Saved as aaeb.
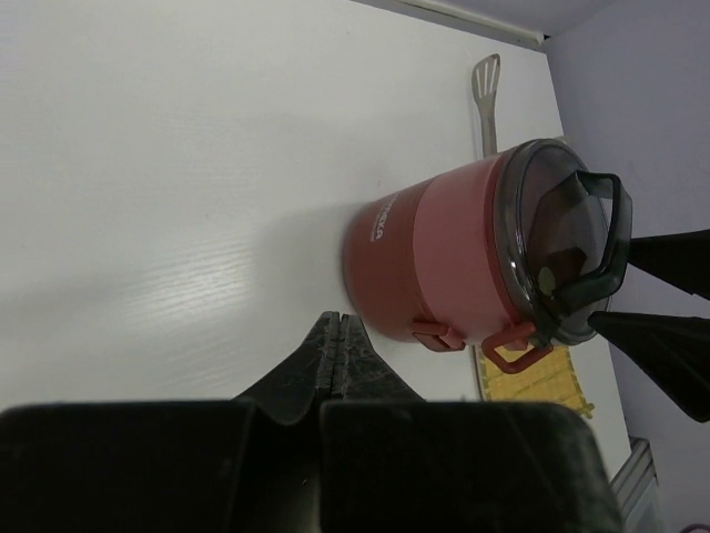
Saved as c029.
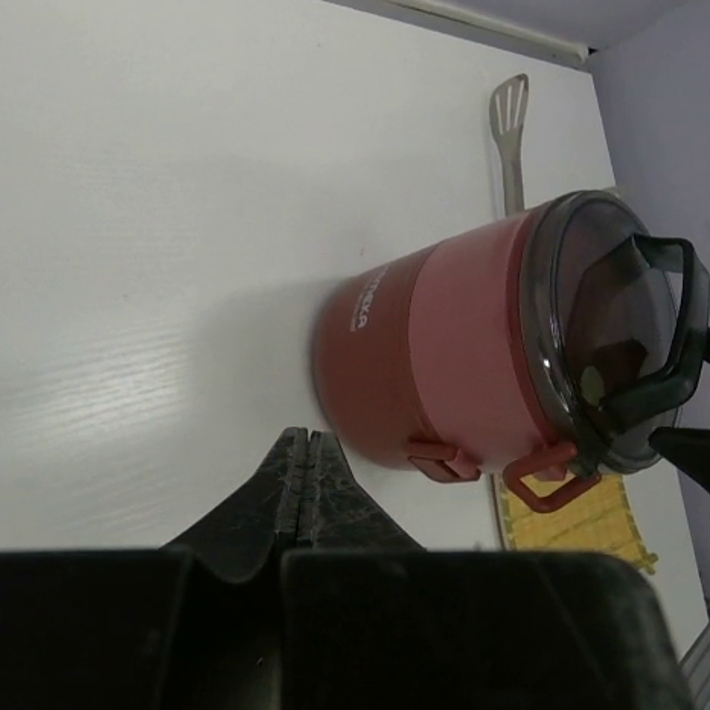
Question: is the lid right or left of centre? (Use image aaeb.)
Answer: right

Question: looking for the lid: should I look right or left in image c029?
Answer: right

